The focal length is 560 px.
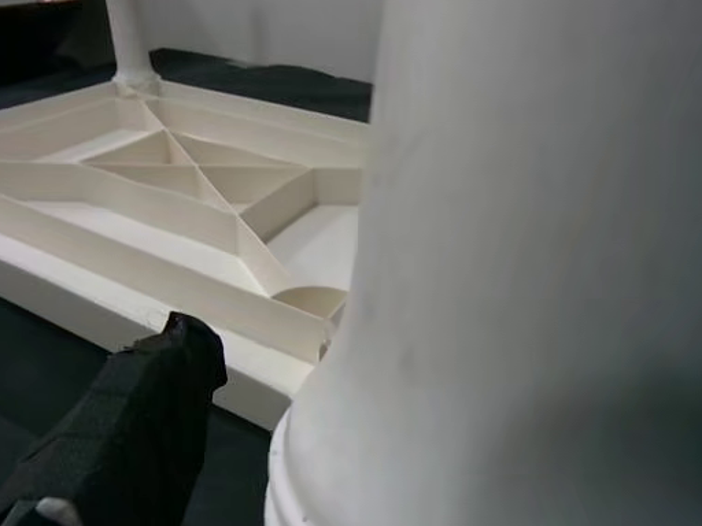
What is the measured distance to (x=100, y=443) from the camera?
2.51 inches

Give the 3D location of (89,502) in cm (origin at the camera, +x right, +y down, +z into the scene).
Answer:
(-2.8, 2.6, 6.0)

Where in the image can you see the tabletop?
(82, 208)

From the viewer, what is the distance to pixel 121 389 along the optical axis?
73mm

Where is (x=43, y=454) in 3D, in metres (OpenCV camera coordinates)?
(-0.034, 0.022, 0.063)

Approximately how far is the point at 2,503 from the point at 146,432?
0.02m

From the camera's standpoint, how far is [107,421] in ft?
0.22

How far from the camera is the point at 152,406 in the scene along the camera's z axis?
0.07m

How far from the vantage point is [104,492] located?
6.2cm

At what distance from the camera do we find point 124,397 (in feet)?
0.23

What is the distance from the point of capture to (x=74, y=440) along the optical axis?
6.4 centimetres

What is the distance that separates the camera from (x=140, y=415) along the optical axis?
7.0 centimetres
